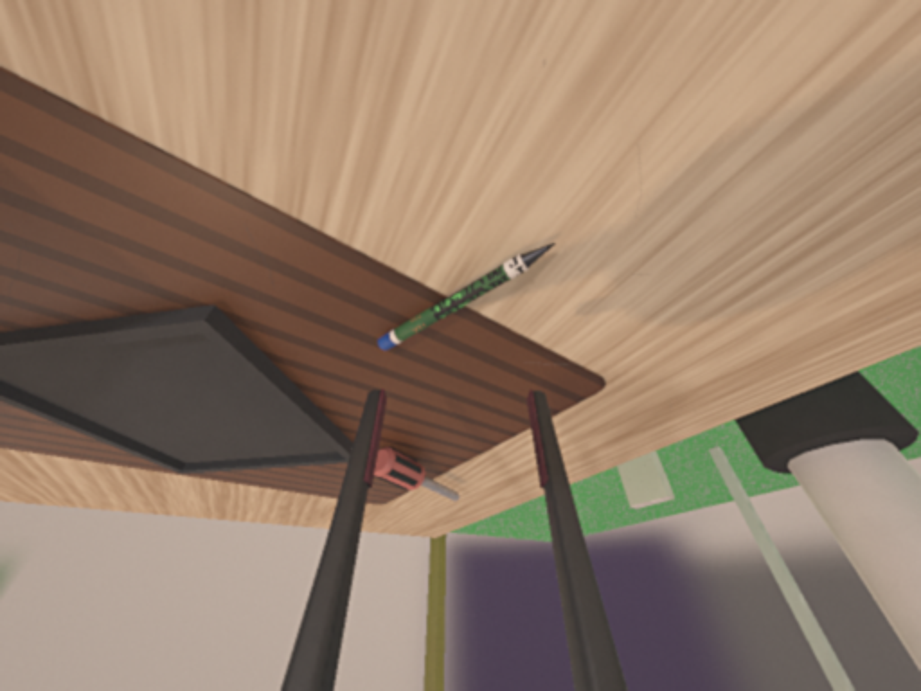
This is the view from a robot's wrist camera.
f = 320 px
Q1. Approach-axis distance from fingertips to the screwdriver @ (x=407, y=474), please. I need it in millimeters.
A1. Looks like 21 millimeters.

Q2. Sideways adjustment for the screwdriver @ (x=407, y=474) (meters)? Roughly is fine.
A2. Roughly 0.04 meters left for the screwdriver @ (x=407, y=474).

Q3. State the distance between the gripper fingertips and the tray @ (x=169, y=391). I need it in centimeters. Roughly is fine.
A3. The gap is 19 centimeters.

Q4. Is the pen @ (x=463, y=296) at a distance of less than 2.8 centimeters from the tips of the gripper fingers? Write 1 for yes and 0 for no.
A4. 0

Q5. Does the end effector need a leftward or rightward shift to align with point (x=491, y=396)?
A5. My answer: right.

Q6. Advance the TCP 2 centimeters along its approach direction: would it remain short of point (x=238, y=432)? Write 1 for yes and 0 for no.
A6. 1

